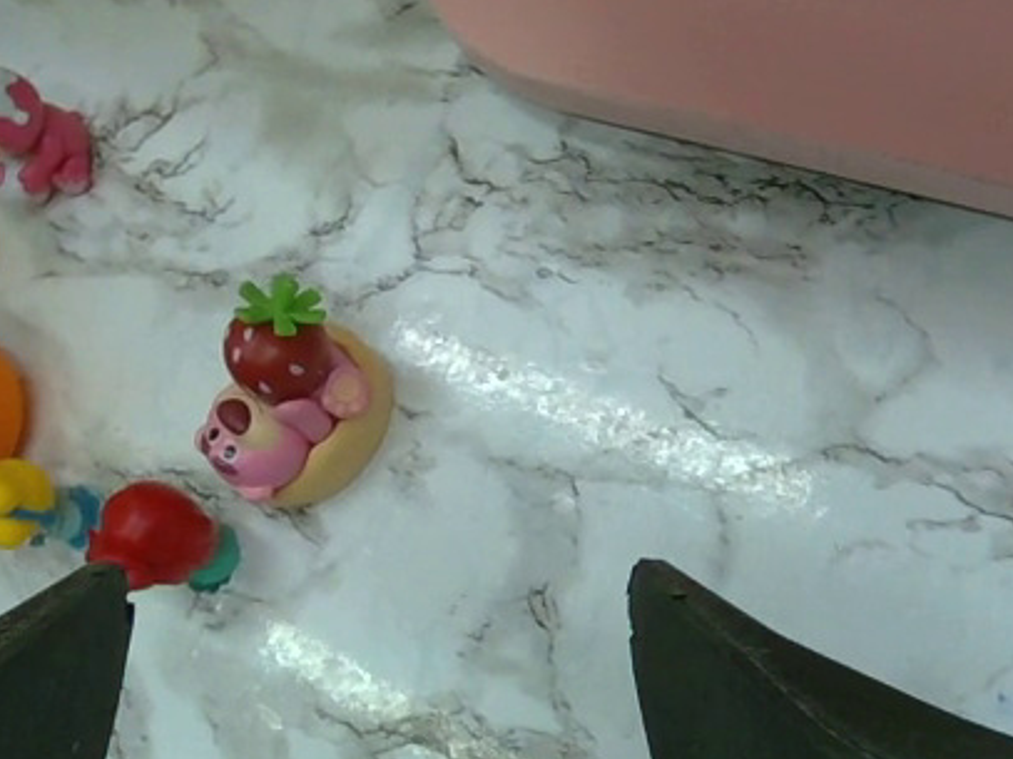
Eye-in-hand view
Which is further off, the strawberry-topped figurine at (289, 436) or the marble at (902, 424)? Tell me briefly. The strawberry-topped figurine is more distant.
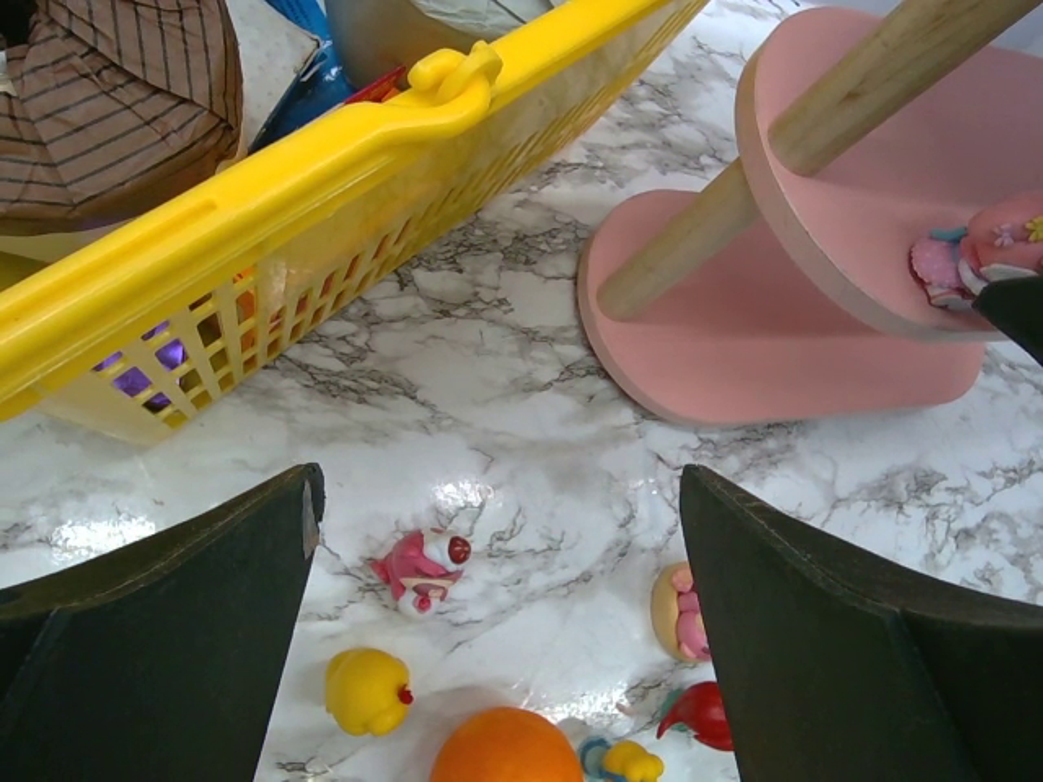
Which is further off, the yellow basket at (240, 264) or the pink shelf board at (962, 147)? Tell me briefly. The pink shelf board is more distant.
